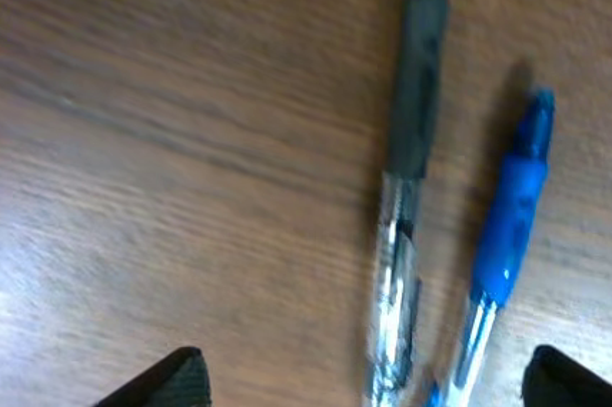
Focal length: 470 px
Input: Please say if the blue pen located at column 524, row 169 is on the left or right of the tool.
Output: It's right for the blue pen located at column 524, row 169.
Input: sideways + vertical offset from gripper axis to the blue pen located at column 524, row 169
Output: You'd move 0.037 m to the right and 0.031 m up.
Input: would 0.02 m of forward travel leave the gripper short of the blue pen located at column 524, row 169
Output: yes
